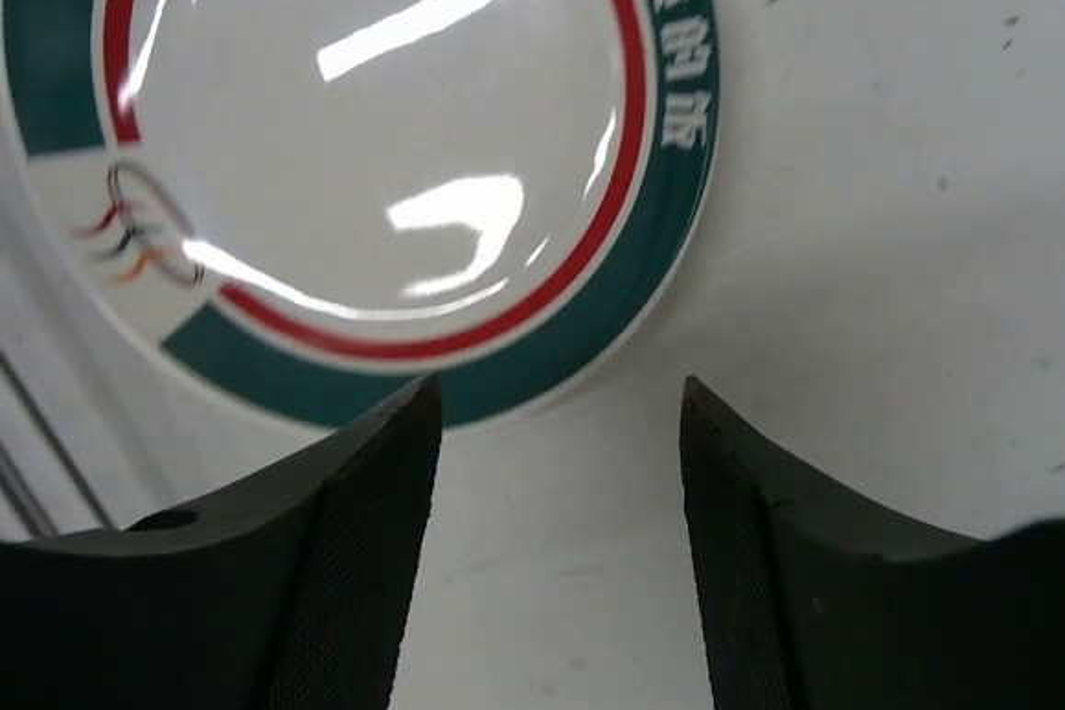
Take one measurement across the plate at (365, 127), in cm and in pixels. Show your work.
Actual span ≈ 19.8 cm
Edge pixels: (17, 144), (712, 144)
Apparent span = 712 - 17 = 695 px
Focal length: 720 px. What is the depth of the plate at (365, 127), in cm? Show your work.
Distance from the camera = focal length * actual span / apparent span = 720 * 19.8 / 695 = 20.5 cm
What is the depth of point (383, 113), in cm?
21.3
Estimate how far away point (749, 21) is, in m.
0.206
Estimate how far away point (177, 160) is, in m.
0.222
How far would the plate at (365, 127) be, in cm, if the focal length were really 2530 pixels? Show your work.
Distance from the camera = focal length * actual span / apparent span = 2530 * 19.8 / 695 = 72.1 cm
